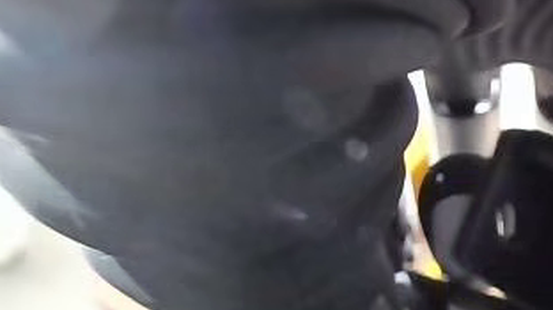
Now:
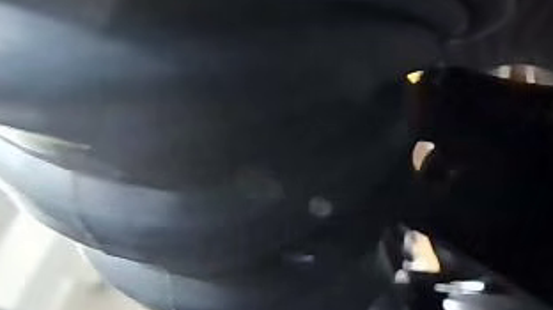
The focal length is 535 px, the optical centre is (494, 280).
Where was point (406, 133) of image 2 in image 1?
on the gripper
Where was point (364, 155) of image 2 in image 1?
on the gripper
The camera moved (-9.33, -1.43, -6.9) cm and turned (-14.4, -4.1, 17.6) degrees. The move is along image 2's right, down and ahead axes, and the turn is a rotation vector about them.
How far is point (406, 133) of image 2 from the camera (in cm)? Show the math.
Same point in image 1: it moves with the camera, so can't triangulate
Depth ≈ 6.5 cm
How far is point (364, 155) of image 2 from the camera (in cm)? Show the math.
Same point in image 1: it moves with the camera, so can't triangulate
Depth ≈ 6.1 cm
